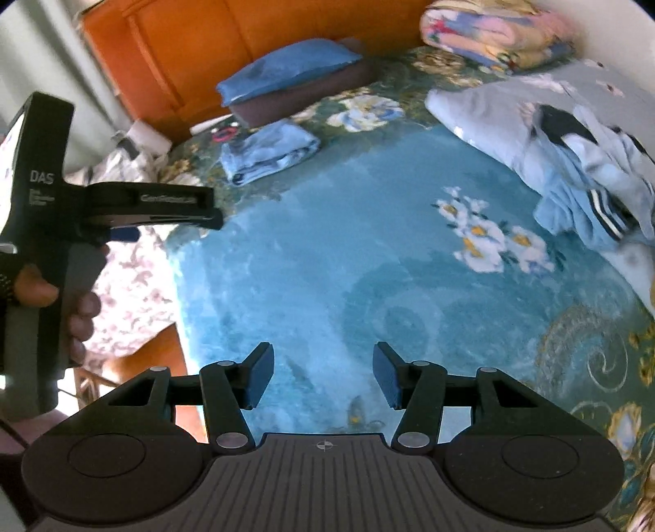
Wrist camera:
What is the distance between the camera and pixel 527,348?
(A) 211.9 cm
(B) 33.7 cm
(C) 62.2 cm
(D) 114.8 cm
(B) 33.7 cm

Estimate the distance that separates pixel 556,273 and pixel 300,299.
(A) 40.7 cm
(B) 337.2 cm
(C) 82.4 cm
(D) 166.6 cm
(A) 40.7 cm

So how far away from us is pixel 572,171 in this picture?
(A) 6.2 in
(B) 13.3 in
(B) 13.3 in

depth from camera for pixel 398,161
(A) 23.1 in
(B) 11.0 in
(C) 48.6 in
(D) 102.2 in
(A) 23.1 in

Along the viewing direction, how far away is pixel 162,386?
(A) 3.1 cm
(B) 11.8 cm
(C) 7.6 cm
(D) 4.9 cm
(C) 7.6 cm

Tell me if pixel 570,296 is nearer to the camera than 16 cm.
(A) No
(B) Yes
(A) No

